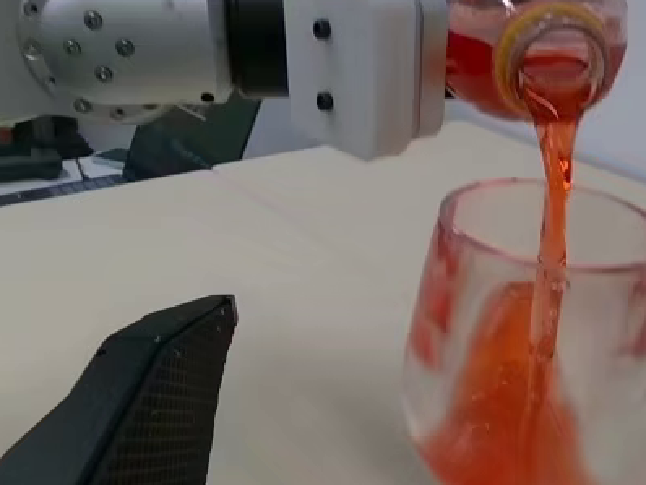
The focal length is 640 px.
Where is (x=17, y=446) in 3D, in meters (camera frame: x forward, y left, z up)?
(0.065, 0.030, -0.020)

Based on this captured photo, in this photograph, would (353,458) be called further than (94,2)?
Yes

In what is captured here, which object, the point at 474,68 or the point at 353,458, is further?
the point at 353,458

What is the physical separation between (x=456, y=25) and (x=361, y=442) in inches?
8.82

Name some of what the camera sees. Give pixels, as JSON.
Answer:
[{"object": "wine glass", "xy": [539, 401]}]

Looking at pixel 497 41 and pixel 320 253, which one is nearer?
pixel 497 41

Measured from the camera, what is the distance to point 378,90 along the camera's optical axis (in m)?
0.169

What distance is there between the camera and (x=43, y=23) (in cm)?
20.7

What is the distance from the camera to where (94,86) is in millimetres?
214

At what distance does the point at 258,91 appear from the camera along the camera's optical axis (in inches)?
8.65

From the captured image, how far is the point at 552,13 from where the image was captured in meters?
0.157

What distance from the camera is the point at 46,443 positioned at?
64mm

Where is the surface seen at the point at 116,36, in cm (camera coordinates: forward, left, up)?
(20.6, 6.4, 6.4)

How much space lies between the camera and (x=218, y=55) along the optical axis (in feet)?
0.682

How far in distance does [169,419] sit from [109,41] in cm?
16.3

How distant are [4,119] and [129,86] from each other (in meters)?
0.042

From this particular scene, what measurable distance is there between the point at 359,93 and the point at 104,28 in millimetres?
88

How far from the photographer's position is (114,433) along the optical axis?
0.210 feet
